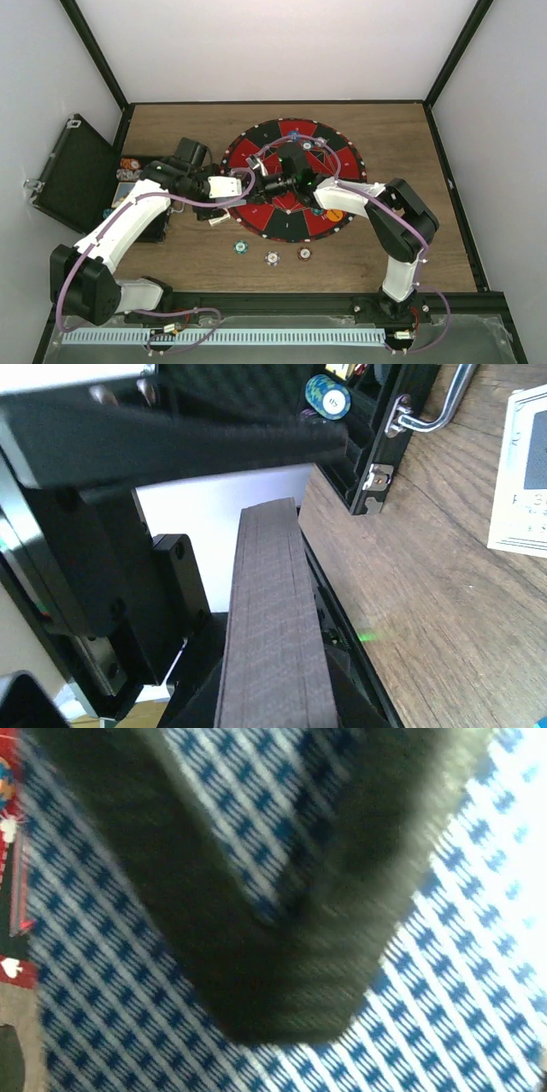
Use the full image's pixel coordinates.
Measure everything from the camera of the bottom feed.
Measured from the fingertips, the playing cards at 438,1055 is 5.3 cm away.
